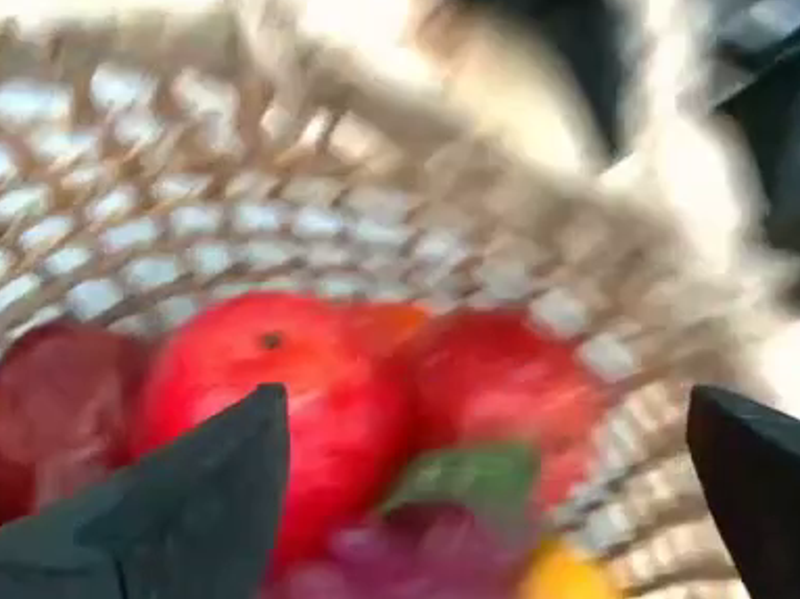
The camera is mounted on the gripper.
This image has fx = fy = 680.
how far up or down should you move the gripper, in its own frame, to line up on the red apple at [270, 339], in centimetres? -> Down by 2.4 centimeters
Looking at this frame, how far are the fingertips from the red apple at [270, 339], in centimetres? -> About 10.1 centimeters
